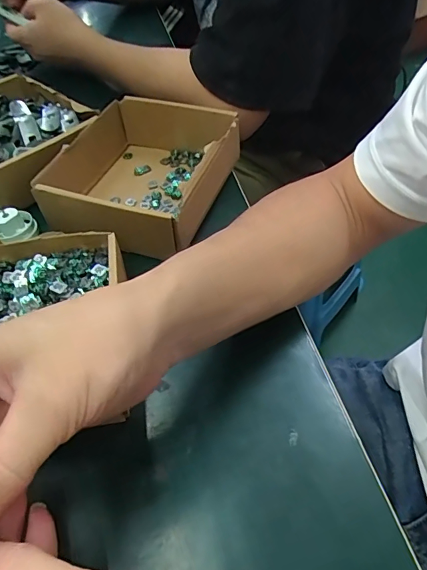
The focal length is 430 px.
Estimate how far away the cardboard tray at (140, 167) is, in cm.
42.5
